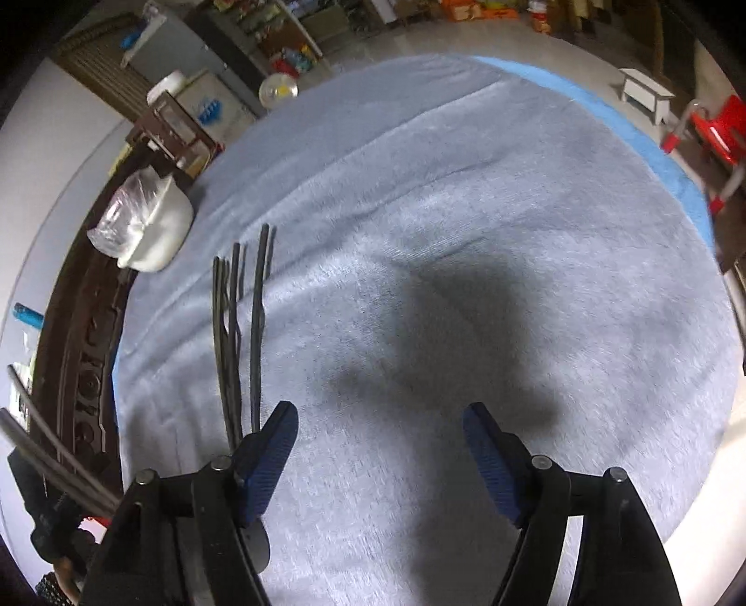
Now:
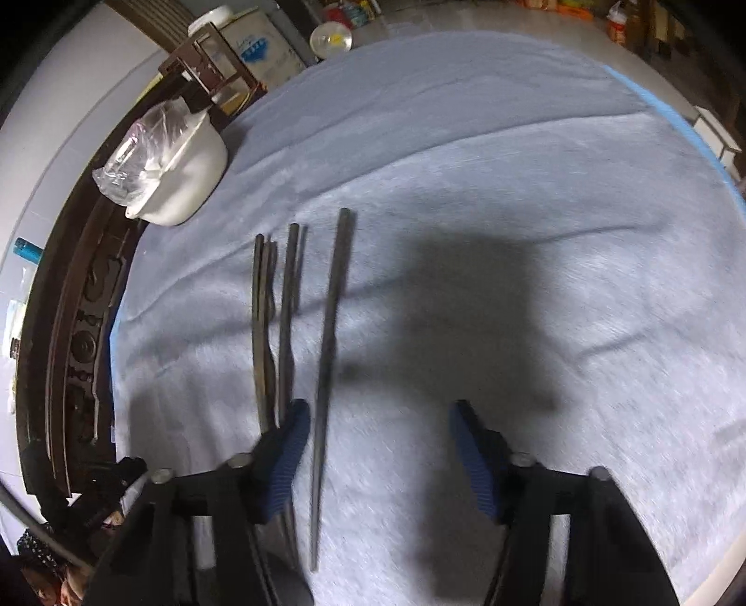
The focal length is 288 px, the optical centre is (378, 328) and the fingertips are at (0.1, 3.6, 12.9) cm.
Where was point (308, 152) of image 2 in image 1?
[249, 194]
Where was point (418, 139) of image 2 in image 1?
[317, 165]
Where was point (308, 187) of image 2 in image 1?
[247, 219]
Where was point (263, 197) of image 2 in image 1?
[219, 234]
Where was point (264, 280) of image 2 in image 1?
[220, 288]
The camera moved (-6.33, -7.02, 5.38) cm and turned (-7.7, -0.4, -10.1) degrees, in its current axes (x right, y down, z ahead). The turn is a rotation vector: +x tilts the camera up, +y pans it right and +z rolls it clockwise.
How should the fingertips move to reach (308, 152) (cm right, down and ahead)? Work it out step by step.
Same point in image 1: (249, 194)
Lens distortion: too large to triangulate
Estimated depth ≈ 24.3 cm
Right of the camera ≈ -7.0 cm
Down from the camera ≈ -17.7 cm
From the fingertips = (right, down, depth) − fingertips = (-7.0, -17.7, 24.3) − (0.1, 3.6, 12.9) = (-7.1, -21.3, 11.4) cm
Between the fingers? no
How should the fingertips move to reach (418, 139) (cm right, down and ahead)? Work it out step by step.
Same point in image 1: (317, 165)
Lens distortion: too large to triangulate
Estimated depth ≈ 19.6 cm
Right of the camera ≈ 3.3 cm
Down from the camera ≈ -15.5 cm
From the fingertips = (right, down, depth) − fingertips = (3.3, -15.5, 19.6) − (0.1, 3.6, 12.9) = (3.2, -19.1, 6.7) cm
Between the fingers? no
